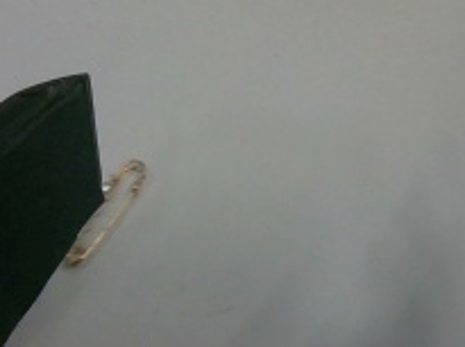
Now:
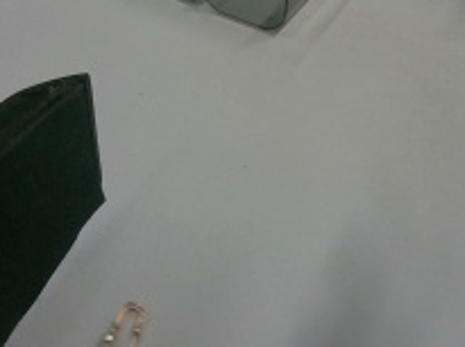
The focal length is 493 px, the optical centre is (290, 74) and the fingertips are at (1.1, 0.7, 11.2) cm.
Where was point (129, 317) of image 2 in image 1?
[128, 175]
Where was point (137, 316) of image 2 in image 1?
[137, 174]
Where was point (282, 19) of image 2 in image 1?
out of view
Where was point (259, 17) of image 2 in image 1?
out of view
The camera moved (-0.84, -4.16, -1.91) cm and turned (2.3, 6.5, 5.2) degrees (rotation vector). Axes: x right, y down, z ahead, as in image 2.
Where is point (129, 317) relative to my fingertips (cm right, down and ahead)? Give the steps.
Same point in image 1: (128, 175)
Lens distortion: small
With the camera's turn undone = (128, 175) rotated by (-2.3, -6.5, -5.2) degrees = (73, 219)
Shift in y = 219 − 317 = -98 px
Pixels from centre = 219 − 74 = 145 px
Depth = (focal length × move down − pixels from centre × move ahead) / shift = (493 × (-4.16) − 145 × (-1.91)) / (-98) = (-2050.88 − (-276.95)) / (-98) = -1773.93 / (-98) = 18.1 cm
Right of the camera = (x − centre x) × depth / focal length = (129 − 290) × 18.1 / 493 = -5.9 cm
Down from the camera = (y − centre y) × depth / focal length = (317 − 74) × 18.1 / 493 = 8.9 cm
From the fingertips = (right, down, depth) − fingertips = (-5.9, 8.9, 18.1) − (1.1, 0.7, 11.2) = (-7.0, 8.2, 6.9) cm
Would the fingertips close on that exact spot? no
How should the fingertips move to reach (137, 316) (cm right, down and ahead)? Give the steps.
Same point in image 1: (137, 174)
Lens distortion: small
With the camera's turn undone = (137, 174) rotated by (-2.3, -6.5, -5.2) degrees = (83, 216)
Shift in y = 216 − 316 = -100 px
Pixels from centre = 216 − 74 = 142 px
Depth = (focal length × move down − pixels from centre × move ahead) / shift = (493 × (-4.16) − 142 × (-1.91)) / (-100) = (-2050.88 − (-271.22)) / (-100) = -1779.66 / (-100) = 17.8 cm
Right of the camera = (x − centre x) × depth / focal length = (137 − 290) × 17.8 / 493 = -5.5 cm
Down from the camera = (y − centre y) × depth / focal length = (316 − 74) × 17.8 / 493 = 8.7 cm
From the fingertips = (right, down, depth) − fingertips = (-5.5, 8.7, 17.8) − (1.1, 0.7, 11.2) = (-6.6, 8.0, 6.6) cm
Would the fingertips close on that exact spot? no
